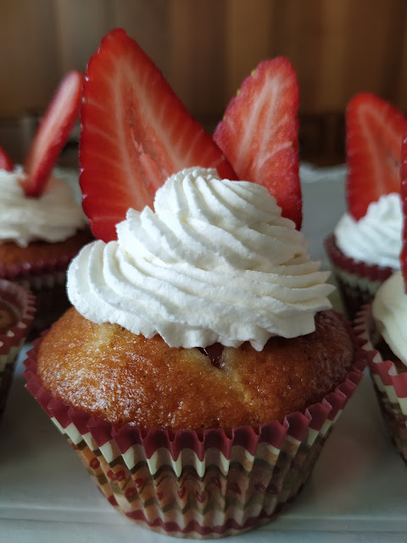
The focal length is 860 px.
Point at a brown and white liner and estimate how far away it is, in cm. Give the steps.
Position in the image: (200, 463)
Opposite edges: (83, 461), (315, 461)
Apparent size = 315 - 83 = 232 px
Actual size ≈ 4.7 cm
Depth = focal length * actual size / apparent size = 860 * 4.7 / 232 = 17.4 cm
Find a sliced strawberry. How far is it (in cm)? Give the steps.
Position in the image: (134, 134)
Opposite edges: (115, 236), (120, 29)
Apparent size = sqrt((120 - 115)^2 + (236 - 29)^2) = 207 px
Actual size ≈ 4.7 cm
Depth = focal length * actual size / apparent size = 860 * 4.7 / 207 = 19.5 cm
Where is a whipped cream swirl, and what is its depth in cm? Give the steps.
Position in the image: (203, 269)
Opposite edges: (68, 271), (327, 274)
Apparent size = sqrt((327 - 68)^2 + (274 - 271)^2) = 259 px
Actual size ≈ 5.3 cm
Depth = focal length * actual size / apparent size = 860 * 5.3 / 259 = 17.6 cm
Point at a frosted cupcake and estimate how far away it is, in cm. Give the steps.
Position in the image: (192, 311)
Opposite edges: (124, 33), (215, 535)
Apparent size = sqrt((215 - 124)^2 + (535 - 33)^2) = 510 px
Actual size ≈ 10.5 cm
Depth = focal length * actual size / apparent size = 860 * 10.5 / 510 = 17.7 cm
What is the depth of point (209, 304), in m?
0.17
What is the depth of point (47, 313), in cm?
26.1
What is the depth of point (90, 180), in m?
0.19
